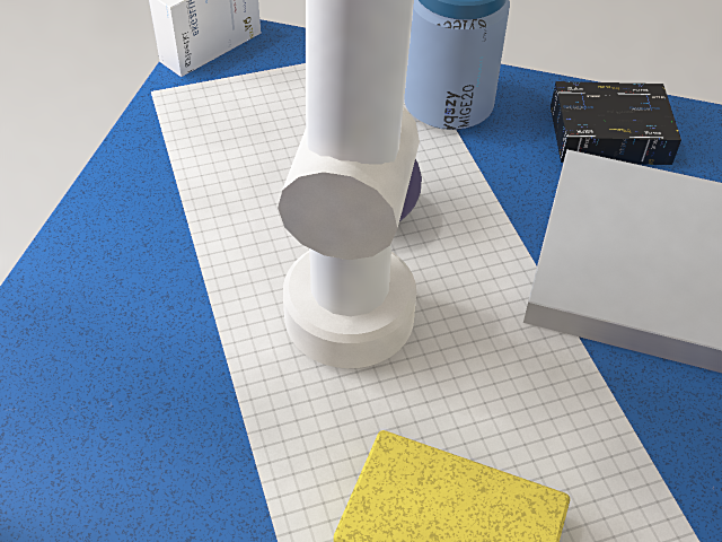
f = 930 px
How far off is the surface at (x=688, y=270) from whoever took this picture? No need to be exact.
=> 631 mm.
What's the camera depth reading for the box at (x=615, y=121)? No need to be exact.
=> 726 mm.
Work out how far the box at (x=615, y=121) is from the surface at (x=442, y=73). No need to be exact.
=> 141 mm.
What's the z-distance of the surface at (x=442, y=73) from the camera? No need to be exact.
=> 710 mm.
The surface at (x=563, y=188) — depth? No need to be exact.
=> 681 mm.
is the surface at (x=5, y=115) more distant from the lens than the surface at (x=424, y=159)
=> Yes.
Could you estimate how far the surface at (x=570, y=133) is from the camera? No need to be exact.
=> 716 mm.
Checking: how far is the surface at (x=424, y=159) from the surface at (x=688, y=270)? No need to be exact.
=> 219 mm.
